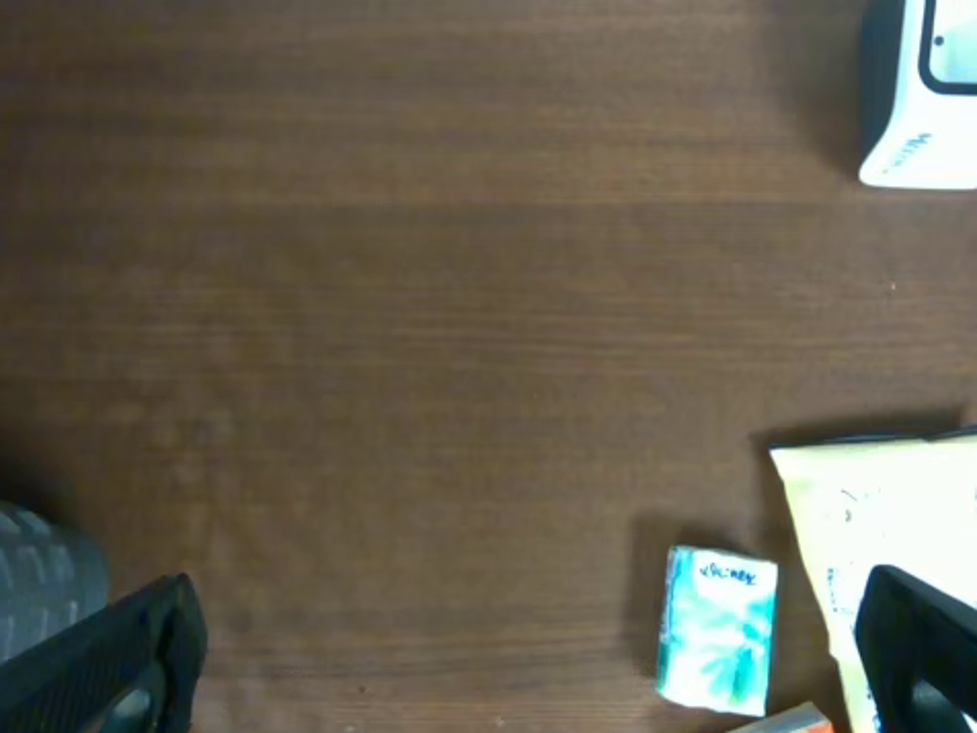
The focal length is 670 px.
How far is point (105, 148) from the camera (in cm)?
41.1
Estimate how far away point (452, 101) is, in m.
0.418
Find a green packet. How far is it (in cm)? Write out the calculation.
Position in the image: (713, 656)
Endpoints: (661, 625), (770, 636)
Size in the image = √((770 − 661)² + (636 − 625)²) = 110 px
True size ≈ 5.4 cm
Depth = focal length × true size ÷ size in the image = 670 × 5.4 ÷ 110 = 32.9 cm
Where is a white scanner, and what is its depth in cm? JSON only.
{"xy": [965, 58], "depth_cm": 34.7}
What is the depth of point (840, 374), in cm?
38.8
